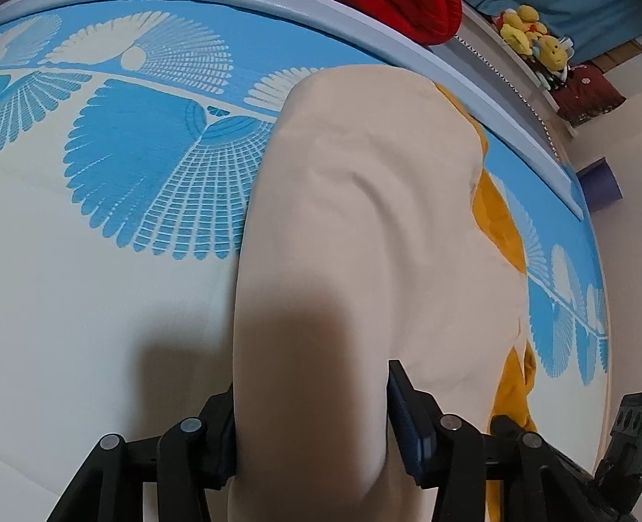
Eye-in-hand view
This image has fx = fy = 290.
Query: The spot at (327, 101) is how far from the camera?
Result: Roughly 0.154 metres.
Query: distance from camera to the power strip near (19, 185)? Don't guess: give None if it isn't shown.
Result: None
